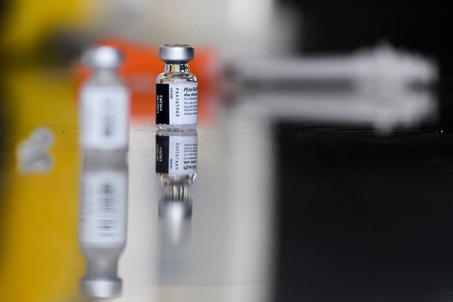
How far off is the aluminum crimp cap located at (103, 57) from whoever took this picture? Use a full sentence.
Measured from the camera, the aluminum crimp cap located at (103, 57) is 14.4in away.
